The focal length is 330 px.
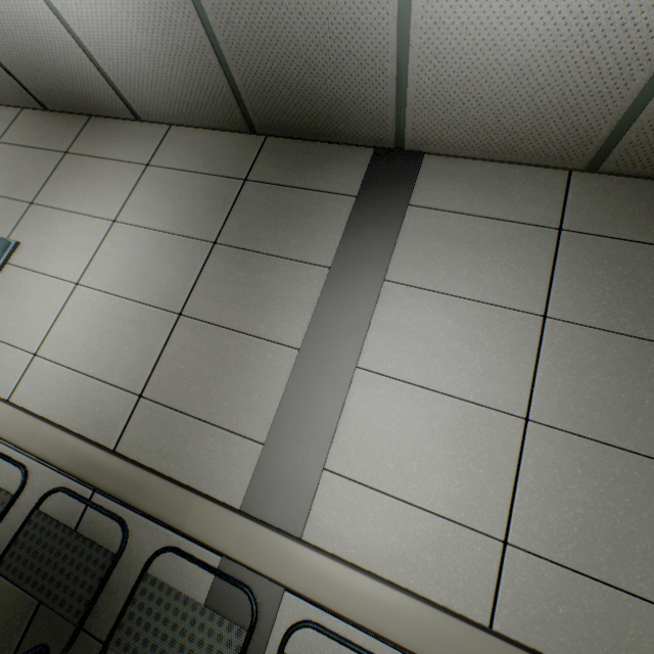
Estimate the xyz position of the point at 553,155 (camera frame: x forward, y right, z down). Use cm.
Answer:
(168, 117, -88)

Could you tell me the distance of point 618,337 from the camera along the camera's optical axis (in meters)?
1.44

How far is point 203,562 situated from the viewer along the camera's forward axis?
1375mm

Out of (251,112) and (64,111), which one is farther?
(64,111)

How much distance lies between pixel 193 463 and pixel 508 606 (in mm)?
1419

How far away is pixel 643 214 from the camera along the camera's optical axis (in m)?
1.60

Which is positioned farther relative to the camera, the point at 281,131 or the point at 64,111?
the point at 64,111

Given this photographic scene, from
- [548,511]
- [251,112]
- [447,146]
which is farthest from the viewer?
[251,112]

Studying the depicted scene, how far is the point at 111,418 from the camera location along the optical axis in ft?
5.72

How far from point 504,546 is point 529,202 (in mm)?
1618

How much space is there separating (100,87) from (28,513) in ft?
8.90

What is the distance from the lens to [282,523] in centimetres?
140

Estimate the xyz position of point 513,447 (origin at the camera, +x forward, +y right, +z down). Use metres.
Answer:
(1.37, 0.78, 0.50)

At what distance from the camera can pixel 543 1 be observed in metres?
1.17

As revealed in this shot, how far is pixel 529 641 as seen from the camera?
117 cm

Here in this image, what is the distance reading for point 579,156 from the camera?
1643mm

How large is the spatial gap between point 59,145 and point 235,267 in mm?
2060

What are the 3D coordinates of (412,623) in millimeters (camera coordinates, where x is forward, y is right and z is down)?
(1197, 312, 1087)

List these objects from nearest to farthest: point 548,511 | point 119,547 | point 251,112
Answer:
1. point 548,511
2. point 119,547
3. point 251,112

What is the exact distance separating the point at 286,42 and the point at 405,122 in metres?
0.71

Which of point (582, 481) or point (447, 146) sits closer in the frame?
point (582, 481)

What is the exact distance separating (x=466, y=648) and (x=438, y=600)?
5.7 inches

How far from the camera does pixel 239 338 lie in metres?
1.76
